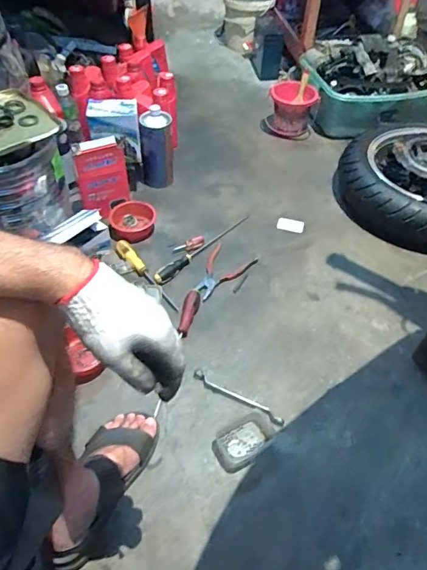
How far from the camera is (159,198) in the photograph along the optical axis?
1322 mm

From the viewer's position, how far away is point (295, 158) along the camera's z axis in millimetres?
1464

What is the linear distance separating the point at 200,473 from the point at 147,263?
0.53 meters

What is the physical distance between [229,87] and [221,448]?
1.51m

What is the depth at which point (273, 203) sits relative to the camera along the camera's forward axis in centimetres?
131.0

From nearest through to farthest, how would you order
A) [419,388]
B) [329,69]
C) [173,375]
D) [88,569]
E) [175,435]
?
1. [173,375]
2. [88,569]
3. [175,435]
4. [419,388]
5. [329,69]

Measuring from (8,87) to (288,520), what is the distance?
1108 millimetres

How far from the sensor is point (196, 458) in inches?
31.31

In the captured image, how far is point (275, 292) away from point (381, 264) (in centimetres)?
30.1

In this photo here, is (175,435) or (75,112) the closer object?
(175,435)

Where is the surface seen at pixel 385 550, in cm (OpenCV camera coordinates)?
(27.7, 42.8, 71.6)

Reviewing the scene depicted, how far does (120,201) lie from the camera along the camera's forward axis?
3.958 feet

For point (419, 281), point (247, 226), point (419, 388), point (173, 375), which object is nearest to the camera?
point (173, 375)

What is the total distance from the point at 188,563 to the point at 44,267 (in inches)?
22.13

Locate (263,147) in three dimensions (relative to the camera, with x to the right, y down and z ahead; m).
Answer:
(0.170, -0.466, 1.502)

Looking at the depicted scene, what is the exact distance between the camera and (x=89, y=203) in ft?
3.90

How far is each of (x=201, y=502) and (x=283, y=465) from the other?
0.16 m

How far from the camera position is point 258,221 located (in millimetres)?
1245

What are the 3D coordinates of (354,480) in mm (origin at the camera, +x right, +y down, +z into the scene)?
(250, 345, 786)

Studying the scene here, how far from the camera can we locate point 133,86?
4.396ft

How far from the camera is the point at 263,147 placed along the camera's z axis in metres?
1.50

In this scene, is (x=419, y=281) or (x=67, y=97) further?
(x=67, y=97)

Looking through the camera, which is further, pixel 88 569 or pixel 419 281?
pixel 419 281
